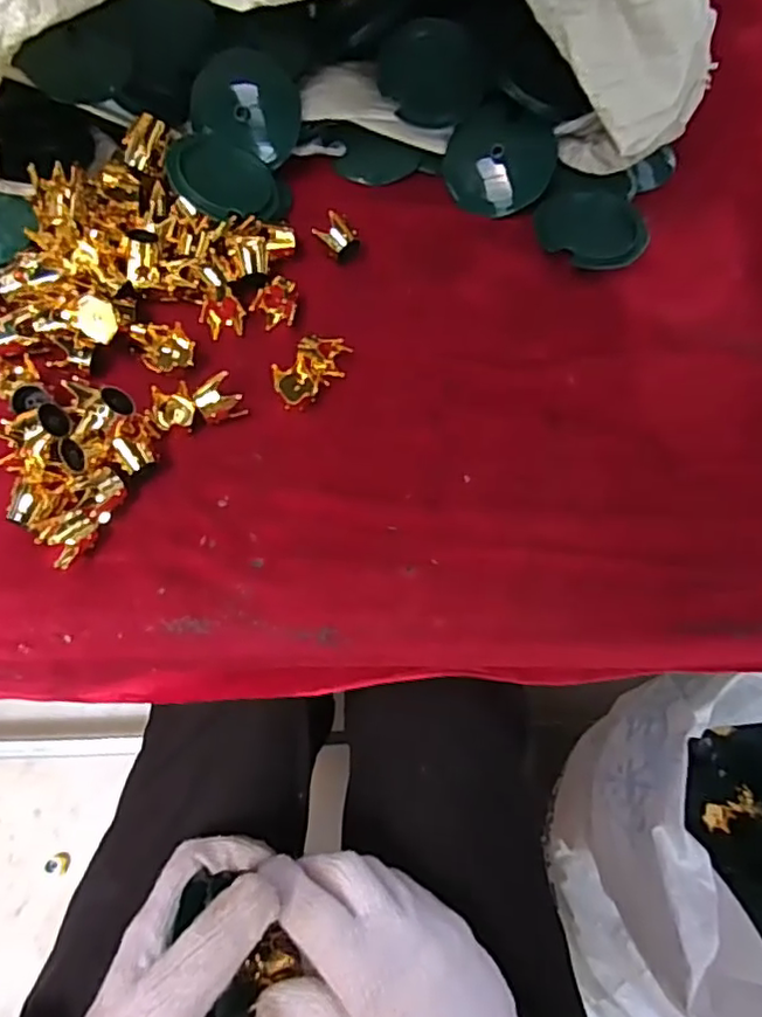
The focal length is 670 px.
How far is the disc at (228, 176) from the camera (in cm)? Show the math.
Edge pixels: (166, 153), (277, 208)
Real size ≈ 8.2 cm
Apparent size = sqrt((277 - 166)^2 + (208 - 153)^2) = 124 px
Depth = focal length * real size / apparent size = 670 * 8.2 / 124 = 44.3 cm
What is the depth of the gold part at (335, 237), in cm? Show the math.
Edge pixels: (327, 213), (359, 249)
Real size ≈ 3.2 cm
Apparent size = sqrt((359 - 327)^2 + (249 - 213)^2) = 48 px
Depth = focal length * real size / apparent size = 670 * 3.2 / 48 = 44.7 cm
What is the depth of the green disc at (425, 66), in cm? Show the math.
Edge pixels: (376, 74), (489, 74)
Real size ≈ 7.9 cm
Apparent size = 489 - 376 = 113 px
Depth = focal length * real size / apparent size = 670 * 7.9 / 113 = 46.8 cm
